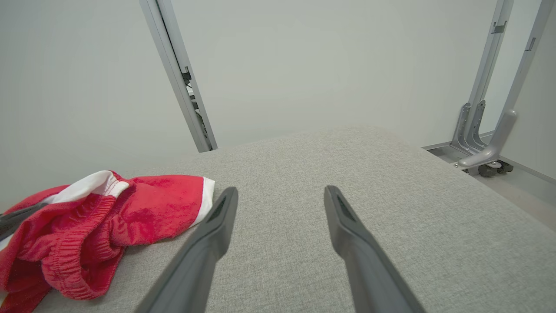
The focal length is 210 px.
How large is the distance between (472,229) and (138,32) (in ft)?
2.438

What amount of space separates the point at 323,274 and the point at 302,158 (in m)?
0.193

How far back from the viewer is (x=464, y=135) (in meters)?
0.858

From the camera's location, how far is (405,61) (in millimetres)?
696

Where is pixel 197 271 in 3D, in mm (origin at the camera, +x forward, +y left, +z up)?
(66, 24, -36)

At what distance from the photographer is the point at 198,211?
0.240 metres

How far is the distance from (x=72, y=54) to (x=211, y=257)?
0.734 m

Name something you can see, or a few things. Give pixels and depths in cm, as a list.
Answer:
- crumpled red-and-white garment [165,204]: 23.1 cm

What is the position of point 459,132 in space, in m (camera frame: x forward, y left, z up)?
(0.855, -0.740, 0.094)

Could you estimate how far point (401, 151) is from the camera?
0.328 m

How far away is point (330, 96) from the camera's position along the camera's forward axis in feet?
2.338

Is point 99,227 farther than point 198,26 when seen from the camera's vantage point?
No

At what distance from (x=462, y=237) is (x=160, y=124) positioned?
2.359ft

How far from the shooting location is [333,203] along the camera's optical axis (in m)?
0.094

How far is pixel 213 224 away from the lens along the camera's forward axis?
81 mm

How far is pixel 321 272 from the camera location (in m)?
0.176

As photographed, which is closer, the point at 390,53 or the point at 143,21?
the point at 143,21

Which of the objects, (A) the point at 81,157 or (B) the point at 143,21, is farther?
(A) the point at 81,157
